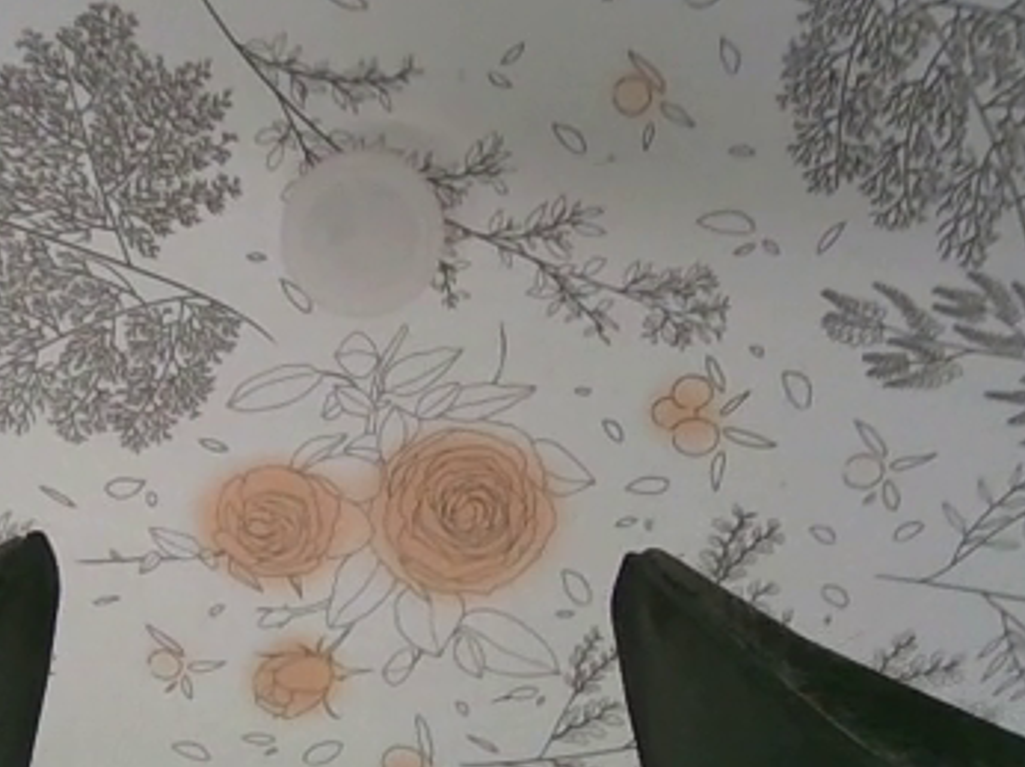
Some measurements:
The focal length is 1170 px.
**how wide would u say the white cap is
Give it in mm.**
34 mm

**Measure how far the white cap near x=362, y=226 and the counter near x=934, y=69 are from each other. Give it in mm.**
114 mm

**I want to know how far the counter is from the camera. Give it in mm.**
222 mm

